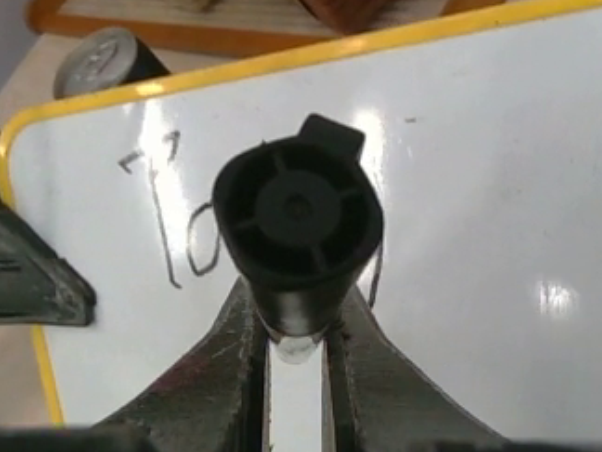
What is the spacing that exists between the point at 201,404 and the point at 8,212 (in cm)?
23.6

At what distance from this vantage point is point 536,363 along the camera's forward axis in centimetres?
21.4

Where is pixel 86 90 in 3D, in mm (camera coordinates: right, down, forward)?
(-112, -71, 379)

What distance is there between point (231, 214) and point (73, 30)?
692 millimetres

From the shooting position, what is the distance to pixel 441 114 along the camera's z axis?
0.21 meters

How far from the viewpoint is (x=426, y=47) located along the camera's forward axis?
20.9cm

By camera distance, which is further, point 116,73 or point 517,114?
point 116,73

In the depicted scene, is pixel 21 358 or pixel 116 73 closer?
pixel 116 73

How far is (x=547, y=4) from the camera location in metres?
0.19

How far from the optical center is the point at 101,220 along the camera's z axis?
278mm

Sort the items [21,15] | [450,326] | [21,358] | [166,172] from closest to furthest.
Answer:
[450,326] < [166,172] < [21,358] < [21,15]

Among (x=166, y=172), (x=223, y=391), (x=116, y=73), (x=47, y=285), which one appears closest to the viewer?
(x=223, y=391)

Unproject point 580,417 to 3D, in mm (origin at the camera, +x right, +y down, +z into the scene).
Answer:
(82, 56, 212)

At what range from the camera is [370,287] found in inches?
9.21

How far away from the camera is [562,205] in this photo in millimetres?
201

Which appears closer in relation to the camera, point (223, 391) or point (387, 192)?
point (223, 391)

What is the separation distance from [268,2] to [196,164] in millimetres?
356

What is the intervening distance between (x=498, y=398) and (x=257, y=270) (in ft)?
0.55

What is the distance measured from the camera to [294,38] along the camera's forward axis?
52.7 centimetres

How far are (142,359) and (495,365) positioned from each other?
5.31 inches

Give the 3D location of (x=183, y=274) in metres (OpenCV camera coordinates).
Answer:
(-0.042, 0.017, 0.266)

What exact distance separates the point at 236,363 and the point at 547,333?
14.0 cm

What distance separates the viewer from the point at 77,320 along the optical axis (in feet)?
0.94
